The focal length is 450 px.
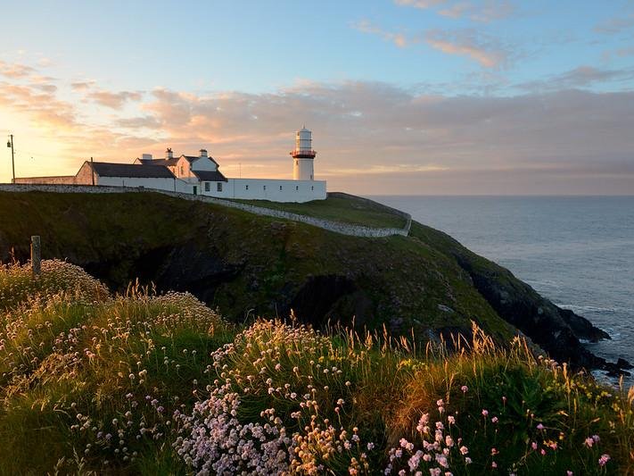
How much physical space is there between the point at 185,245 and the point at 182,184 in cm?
2929

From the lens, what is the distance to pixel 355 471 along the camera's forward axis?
4499 mm

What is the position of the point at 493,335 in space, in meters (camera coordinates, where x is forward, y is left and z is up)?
(39.25, -15.44, -8.51)

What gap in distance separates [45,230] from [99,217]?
6.09 metres

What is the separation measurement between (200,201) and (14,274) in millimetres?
42441

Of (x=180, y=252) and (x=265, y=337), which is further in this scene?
(x=180, y=252)

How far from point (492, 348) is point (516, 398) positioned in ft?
4.19

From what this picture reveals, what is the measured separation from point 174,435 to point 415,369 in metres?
3.44

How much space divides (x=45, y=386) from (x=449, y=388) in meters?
6.36

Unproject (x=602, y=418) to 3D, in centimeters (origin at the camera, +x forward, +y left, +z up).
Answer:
(501, -318, -201)

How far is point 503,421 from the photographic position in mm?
5154

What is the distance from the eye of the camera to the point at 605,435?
4.93 m

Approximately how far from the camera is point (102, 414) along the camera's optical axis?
255 inches

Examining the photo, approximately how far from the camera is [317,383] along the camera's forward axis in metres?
6.15

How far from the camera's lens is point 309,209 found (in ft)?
256

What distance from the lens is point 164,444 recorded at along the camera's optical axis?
587 cm

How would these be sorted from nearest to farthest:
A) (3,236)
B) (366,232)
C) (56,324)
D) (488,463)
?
(488,463) → (56,324) → (3,236) → (366,232)

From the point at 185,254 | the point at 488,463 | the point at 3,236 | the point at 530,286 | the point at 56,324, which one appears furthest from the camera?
the point at 530,286

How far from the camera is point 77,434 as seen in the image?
20.4ft

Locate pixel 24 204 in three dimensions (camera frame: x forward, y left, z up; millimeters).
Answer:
(44921, 29534, 3329)

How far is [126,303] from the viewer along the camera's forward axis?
982 cm

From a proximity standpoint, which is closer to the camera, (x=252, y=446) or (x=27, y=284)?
(x=252, y=446)

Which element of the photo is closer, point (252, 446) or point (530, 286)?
point (252, 446)
